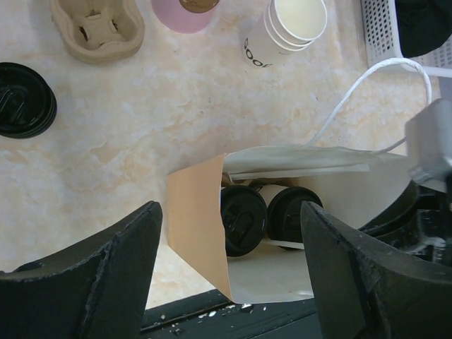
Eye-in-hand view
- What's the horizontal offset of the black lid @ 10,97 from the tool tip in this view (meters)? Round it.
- Left: 0.28 metres.
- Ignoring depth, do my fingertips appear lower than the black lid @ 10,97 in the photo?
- Yes.
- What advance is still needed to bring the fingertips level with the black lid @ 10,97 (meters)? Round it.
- About 0.24 metres.
